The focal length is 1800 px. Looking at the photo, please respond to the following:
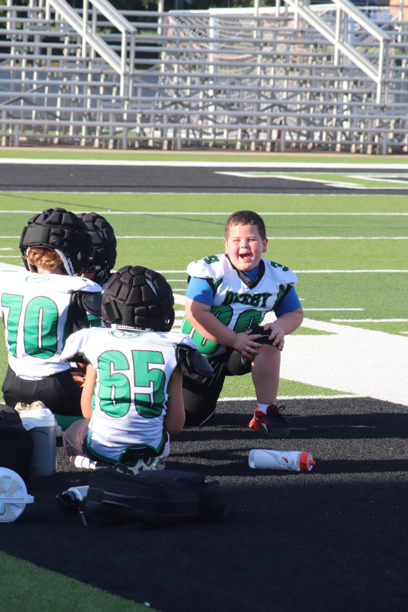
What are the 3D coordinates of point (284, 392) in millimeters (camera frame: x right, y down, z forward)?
(480, 515, 10695)

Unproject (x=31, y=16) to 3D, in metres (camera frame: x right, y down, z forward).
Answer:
(-5.84, -9.79, 60.66)

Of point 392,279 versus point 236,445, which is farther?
point 392,279

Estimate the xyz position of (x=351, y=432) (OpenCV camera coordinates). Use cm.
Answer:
(76, 66, 932)

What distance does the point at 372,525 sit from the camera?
6.94 m

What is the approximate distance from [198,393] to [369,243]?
13.2 metres

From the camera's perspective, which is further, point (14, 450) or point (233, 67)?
point (233, 67)

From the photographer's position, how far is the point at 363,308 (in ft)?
49.5

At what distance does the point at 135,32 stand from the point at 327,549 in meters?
46.7

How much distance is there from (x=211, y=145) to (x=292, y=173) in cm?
1884

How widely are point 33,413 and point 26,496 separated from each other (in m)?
1.11

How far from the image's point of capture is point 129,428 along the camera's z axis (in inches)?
286

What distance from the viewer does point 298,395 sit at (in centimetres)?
1060

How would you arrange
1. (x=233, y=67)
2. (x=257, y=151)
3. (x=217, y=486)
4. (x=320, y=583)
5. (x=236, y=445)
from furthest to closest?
1. (x=233, y=67)
2. (x=257, y=151)
3. (x=236, y=445)
4. (x=217, y=486)
5. (x=320, y=583)

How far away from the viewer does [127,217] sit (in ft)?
81.0

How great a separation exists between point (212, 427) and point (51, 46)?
153 feet

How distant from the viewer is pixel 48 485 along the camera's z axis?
299 inches

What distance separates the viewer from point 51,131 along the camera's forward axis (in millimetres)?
64687

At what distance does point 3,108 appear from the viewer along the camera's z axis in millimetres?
49750

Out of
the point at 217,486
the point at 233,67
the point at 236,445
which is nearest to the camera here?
the point at 217,486

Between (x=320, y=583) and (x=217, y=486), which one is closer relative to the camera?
(x=320, y=583)

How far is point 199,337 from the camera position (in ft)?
31.6

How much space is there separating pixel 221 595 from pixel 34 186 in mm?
25406
